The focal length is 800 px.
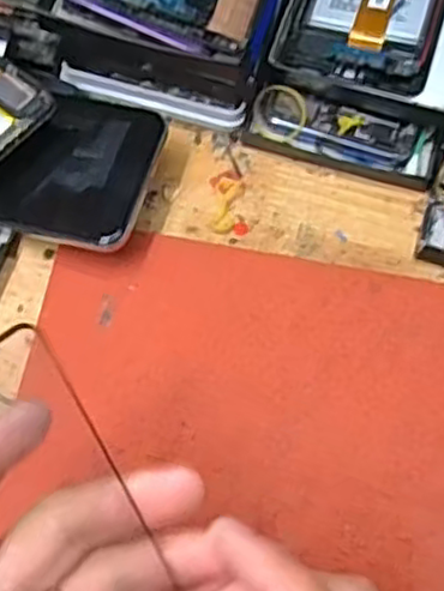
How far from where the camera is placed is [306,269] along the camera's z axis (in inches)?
14.90

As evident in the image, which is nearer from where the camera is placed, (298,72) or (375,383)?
(375,383)

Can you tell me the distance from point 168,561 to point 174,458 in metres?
0.09

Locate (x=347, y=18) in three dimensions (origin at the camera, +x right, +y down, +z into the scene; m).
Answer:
(0.064, -0.142, 0.403)

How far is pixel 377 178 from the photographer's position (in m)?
0.41

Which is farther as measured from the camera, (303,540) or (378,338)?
(378,338)

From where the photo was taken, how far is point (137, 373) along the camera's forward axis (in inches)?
14.06

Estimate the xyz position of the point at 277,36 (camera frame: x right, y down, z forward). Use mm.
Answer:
(29, -132, 404)

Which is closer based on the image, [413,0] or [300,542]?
[300,542]

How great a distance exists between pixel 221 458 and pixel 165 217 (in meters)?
0.12

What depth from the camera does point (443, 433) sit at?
0.35 meters

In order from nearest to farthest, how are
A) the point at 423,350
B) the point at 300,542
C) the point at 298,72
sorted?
the point at 300,542
the point at 423,350
the point at 298,72

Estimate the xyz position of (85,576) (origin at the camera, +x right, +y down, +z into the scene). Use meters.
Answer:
(-0.045, 0.092, 0.266)

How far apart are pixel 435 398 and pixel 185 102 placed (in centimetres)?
18.9

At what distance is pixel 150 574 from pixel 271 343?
0.13 meters

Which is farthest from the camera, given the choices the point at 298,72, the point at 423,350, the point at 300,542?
the point at 298,72

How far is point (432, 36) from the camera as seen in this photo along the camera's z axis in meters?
0.40

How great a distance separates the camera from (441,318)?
0.37 m

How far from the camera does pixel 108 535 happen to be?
25.9 centimetres

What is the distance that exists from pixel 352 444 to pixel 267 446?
0.04 meters

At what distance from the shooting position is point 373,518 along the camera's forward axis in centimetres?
33.7

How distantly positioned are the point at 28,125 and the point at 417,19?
0.652ft

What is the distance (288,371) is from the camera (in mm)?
360
